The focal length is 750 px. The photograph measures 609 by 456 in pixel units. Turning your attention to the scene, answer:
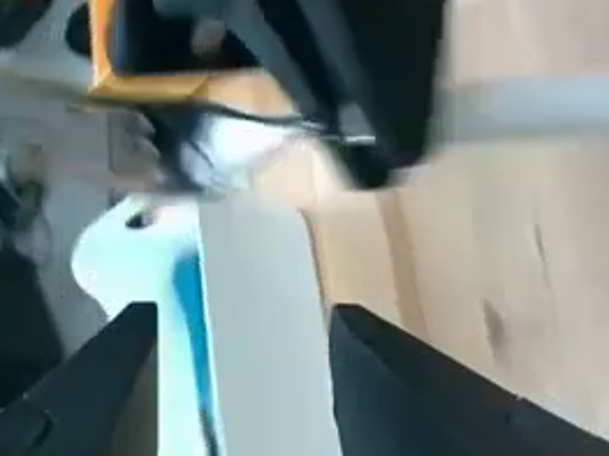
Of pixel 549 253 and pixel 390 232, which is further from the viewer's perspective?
pixel 390 232

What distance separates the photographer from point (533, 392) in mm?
315

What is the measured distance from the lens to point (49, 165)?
280.1 cm

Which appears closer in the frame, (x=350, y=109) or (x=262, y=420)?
(x=350, y=109)

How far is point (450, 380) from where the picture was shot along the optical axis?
0.083m

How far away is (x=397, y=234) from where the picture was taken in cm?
37.6

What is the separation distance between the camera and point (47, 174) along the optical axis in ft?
9.233

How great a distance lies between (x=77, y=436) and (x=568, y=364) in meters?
0.270

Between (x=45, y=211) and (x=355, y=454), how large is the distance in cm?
287.5

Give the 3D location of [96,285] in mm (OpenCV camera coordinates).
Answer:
(-131, 36, 458)

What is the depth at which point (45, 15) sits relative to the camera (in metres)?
3.029

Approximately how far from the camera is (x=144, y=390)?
0.080m

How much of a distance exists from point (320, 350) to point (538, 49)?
0.575 feet

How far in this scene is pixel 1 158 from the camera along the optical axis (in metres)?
3.134

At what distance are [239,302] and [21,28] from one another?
3125mm

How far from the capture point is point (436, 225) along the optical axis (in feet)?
1.180

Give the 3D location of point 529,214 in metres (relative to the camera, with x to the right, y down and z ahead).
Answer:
(0.090, -0.006, 0.327)

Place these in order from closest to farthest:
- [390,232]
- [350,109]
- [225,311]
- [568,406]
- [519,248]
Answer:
[350,109] → [568,406] → [519,248] → [225,311] → [390,232]

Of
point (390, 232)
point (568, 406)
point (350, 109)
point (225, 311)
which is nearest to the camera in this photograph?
point (350, 109)

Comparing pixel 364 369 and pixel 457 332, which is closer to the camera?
pixel 364 369

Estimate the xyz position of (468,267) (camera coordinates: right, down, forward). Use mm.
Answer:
(69, 17, 344)

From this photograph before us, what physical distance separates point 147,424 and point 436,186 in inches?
11.49

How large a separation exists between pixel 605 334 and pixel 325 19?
19.1 centimetres
